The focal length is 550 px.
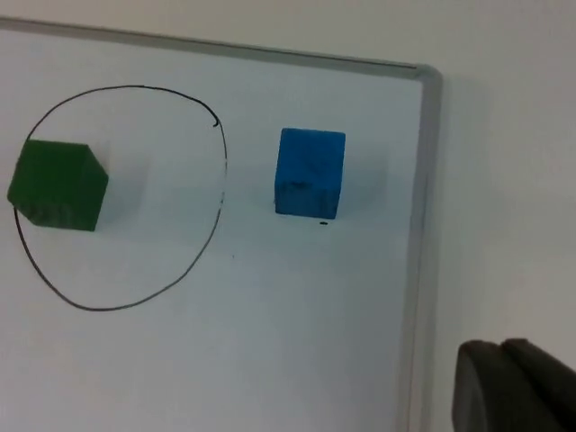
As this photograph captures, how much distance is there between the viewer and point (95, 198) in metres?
0.436

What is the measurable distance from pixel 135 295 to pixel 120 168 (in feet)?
0.375

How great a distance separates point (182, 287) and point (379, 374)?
16.0cm

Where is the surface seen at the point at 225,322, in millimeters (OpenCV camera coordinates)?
(-46, 68, 407)

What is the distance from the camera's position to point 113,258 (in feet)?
1.414

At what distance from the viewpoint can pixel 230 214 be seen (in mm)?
443

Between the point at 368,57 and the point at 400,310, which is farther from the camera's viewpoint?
the point at 368,57

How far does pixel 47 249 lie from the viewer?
1.431 ft

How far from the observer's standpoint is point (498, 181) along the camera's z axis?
454mm

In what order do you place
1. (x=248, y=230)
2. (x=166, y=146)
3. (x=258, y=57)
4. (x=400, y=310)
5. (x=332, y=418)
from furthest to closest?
1. (x=258, y=57)
2. (x=166, y=146)
3. (x=248, y=230)
4. (x=400, y=310)
5. (x=332, y=418)

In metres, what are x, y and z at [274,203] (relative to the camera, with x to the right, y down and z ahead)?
(-0.011, -0.023, 0.446)

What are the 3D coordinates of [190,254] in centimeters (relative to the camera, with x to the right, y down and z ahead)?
(-7.6, 1.8, 43.0)

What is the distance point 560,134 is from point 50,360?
445 millimetres

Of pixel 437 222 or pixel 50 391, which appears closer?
pixel 50 391

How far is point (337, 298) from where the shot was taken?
0.412 meters

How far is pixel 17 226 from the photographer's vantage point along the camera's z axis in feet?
1.455

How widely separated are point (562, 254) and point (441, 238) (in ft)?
0.299

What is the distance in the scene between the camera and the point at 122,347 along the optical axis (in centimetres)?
40.2

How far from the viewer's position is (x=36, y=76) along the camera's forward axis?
0.507 metres

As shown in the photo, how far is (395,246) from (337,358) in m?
0.100

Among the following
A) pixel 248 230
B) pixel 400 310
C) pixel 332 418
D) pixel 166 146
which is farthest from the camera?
pixel 166 146

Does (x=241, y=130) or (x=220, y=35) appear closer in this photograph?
(x=241, y=130)

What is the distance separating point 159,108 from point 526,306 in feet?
1.125
